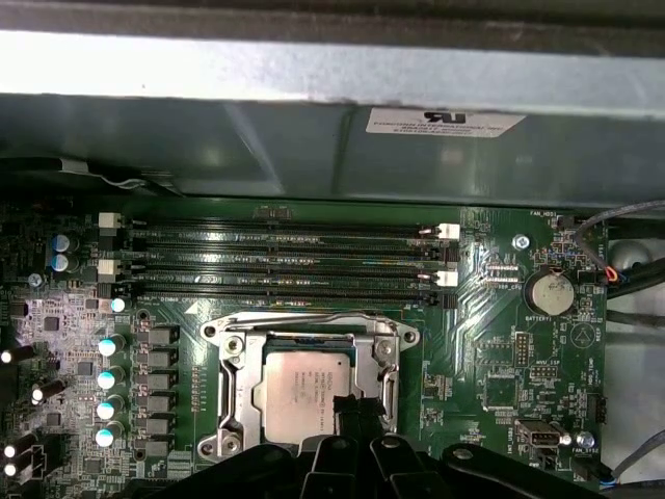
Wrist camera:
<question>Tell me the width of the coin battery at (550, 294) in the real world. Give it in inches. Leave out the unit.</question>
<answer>1</answer>
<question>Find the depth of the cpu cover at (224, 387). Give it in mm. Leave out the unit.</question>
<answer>188</answer>
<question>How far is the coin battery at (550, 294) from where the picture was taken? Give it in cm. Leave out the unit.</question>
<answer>19</answer>
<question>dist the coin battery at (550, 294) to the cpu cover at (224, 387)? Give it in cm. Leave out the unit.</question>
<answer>16</answer>
